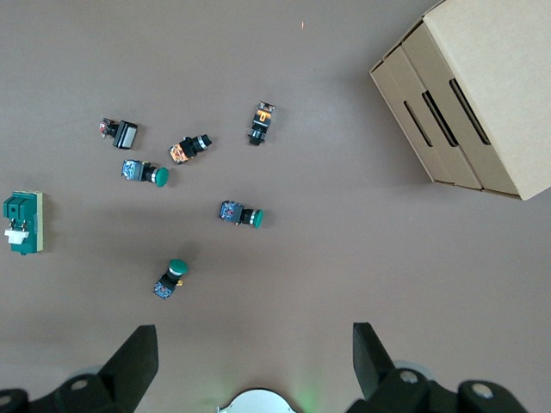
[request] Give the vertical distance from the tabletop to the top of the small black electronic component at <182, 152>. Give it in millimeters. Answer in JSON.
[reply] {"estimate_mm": 29}
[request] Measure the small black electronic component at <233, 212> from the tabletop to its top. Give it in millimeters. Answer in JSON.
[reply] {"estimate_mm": 31}
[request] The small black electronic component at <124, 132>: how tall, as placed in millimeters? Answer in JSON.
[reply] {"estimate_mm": 30}
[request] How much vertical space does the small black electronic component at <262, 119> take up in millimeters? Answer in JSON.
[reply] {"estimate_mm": 36}
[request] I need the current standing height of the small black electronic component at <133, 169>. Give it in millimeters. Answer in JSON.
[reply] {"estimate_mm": 31}
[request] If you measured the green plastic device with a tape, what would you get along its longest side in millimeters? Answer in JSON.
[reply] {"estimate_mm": 123}
